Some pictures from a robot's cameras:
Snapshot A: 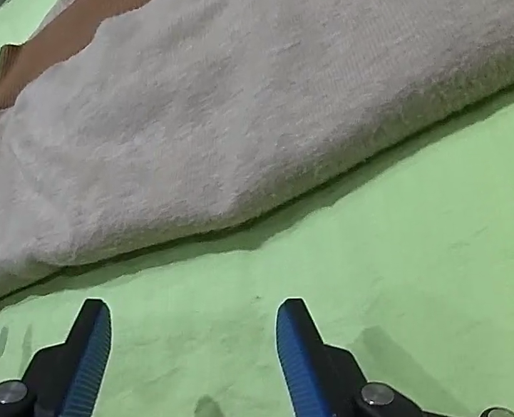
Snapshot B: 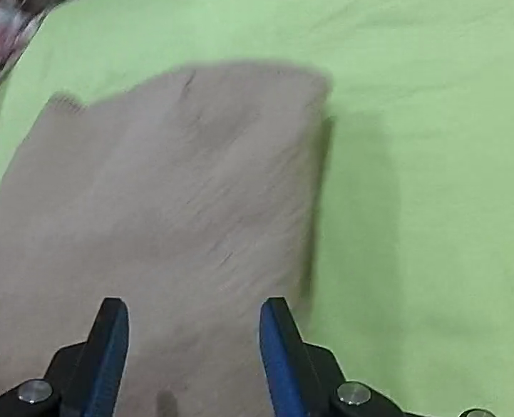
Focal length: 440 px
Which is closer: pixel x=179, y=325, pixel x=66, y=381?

Pixel x=66, y=381.

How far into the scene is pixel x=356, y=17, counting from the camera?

0.295 m.

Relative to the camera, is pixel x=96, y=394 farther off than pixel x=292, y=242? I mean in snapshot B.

No.

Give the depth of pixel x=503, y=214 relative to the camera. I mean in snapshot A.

0.116 m.

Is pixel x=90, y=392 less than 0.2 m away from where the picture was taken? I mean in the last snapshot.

Yes.

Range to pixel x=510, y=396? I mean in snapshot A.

0.096 m.

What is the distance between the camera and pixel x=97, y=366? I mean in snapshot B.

0.089 m.

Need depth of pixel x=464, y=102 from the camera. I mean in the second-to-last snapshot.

0.129 m.

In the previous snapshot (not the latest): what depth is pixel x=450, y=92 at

0.127 m.

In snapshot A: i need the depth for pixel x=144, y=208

0.187 m.

